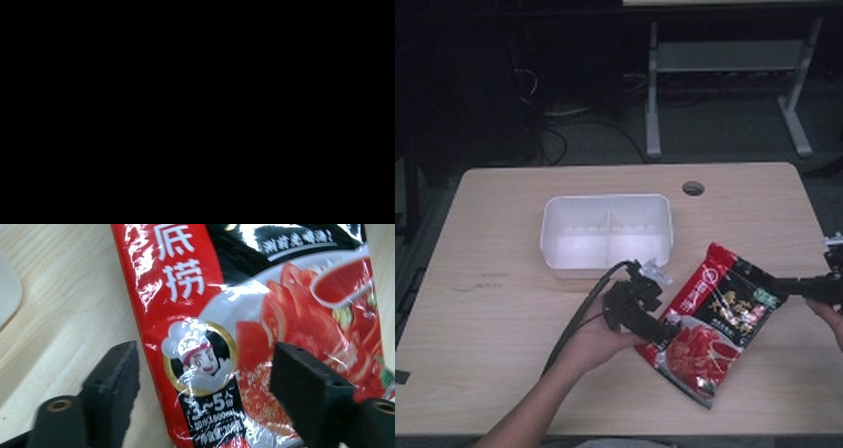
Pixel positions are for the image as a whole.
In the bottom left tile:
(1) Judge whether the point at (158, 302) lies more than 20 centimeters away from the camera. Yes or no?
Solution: no
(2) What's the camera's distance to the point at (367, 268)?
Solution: That's 15.1 centimeters.
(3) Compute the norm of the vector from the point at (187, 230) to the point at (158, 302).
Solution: My estimate is 4.4 centimeters.
